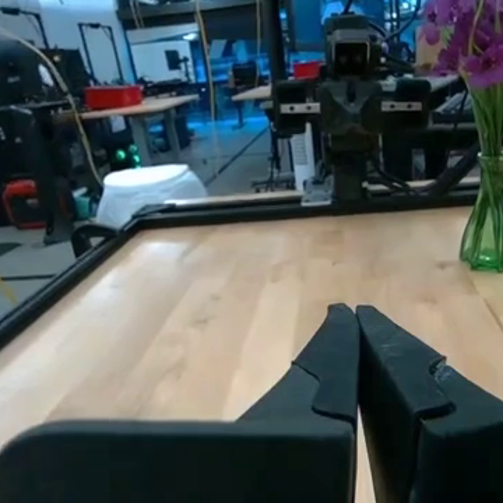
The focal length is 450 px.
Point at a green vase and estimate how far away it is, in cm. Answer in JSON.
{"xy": [488, 252], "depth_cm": 51.4}
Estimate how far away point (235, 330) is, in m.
0.450
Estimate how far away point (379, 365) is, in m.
0.080
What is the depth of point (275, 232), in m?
0.707
